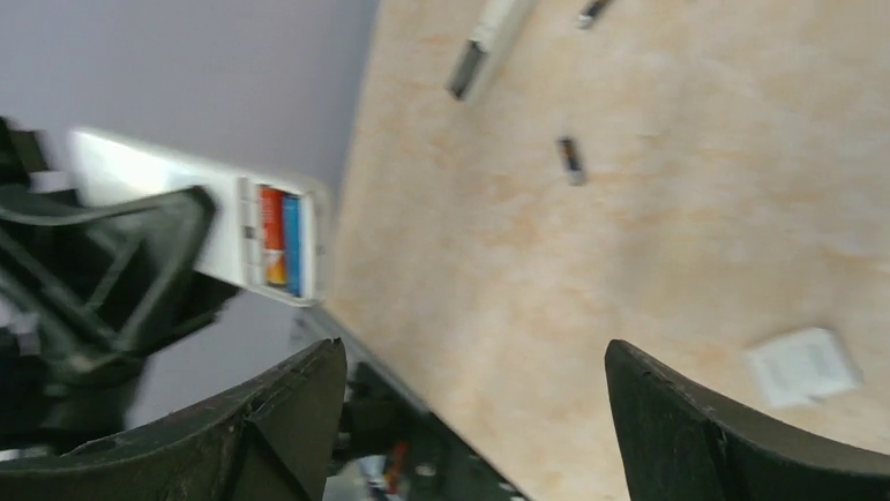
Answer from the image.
left or right from the gripper to the batteries at (281, 238) - Left.
forward reach from fingertips to the batteries at (281, 238) - 6.0 cm.
